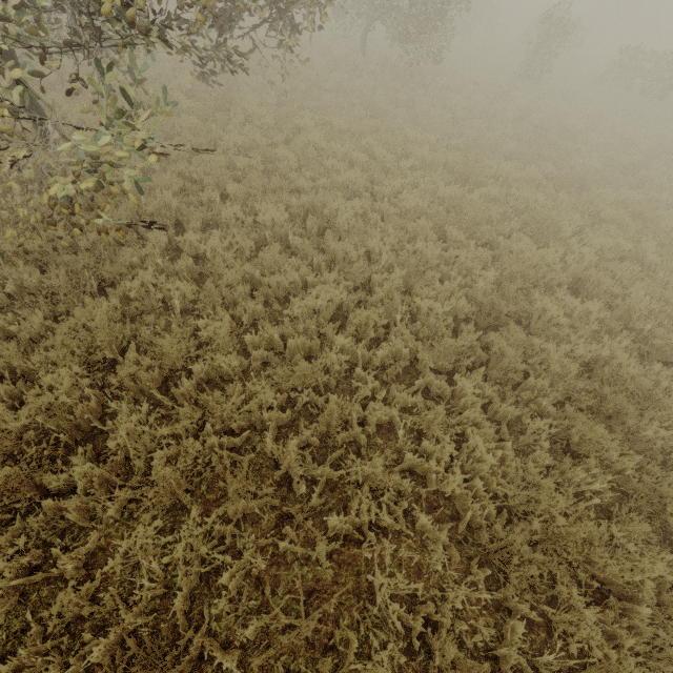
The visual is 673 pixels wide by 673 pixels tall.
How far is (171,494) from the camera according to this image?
139 inches

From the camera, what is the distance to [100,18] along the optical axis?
5.92m

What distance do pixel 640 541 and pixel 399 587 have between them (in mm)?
2536

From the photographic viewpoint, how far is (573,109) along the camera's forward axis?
543 inches

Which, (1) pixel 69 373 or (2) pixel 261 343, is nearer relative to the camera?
(1) pixel 69 373

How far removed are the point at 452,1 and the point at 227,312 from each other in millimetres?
17015

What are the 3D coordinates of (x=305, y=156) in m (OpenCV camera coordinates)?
(-0.76, -4.40, 8.20)

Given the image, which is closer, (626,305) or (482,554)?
(482,554)

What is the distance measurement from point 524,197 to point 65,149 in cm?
896

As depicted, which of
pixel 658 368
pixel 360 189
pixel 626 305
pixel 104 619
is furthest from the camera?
pixel 360 189

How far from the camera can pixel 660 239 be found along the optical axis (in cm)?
785

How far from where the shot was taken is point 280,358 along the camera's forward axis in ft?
15.8

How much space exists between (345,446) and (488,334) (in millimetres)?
2956

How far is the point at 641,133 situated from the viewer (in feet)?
44.9

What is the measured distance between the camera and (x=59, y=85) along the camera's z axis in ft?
32.0

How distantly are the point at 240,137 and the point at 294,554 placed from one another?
30.0ft

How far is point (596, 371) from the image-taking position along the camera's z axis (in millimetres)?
5121

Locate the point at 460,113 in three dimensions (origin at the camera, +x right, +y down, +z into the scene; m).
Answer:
(4.44, -8.03, 12.09)

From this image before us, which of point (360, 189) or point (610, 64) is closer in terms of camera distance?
point (360, 189)

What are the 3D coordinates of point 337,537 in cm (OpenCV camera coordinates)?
(1, 206, 344)

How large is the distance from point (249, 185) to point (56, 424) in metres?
5.90

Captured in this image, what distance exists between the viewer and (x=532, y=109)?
13641 mm

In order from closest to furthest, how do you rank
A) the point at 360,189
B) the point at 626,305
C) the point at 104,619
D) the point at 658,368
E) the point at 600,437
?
the point at 104,619 < the point at 600,437 < the point at 658,368 < the point at 626,305 < the point at 360,189
